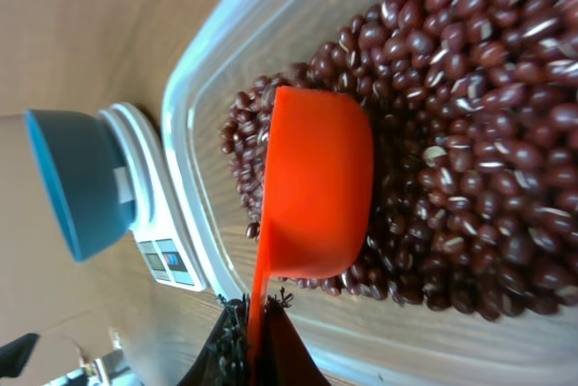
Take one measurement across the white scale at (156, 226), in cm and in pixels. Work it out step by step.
True span ≈ 21.4 cm
Opposite edges: (118, 102), (177, 286)
Span in pixels = √((177 − 118)² + (286 − 102)²) = 193 px
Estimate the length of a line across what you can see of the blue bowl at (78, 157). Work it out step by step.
True span ≈ 13.6 cm
Opposite edges: (63, 112), (110, 244)
Span in pixels = √((110 − 63)² + (244 − 112)²) = 140 px
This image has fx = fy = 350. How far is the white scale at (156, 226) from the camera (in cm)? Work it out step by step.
Distance from the camera = focal length × true span ÷ span in pixels = 350 × 21.4 ÷ 193 = 38.8 cm
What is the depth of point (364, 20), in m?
0.11
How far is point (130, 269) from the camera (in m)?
0.66
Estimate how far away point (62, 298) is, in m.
1.02
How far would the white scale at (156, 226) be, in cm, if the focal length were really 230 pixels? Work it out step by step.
Distance from the camera = focal length × true span ÷ span in pixels = 230 × 21.4 ÷ 193 = 25.5 cm
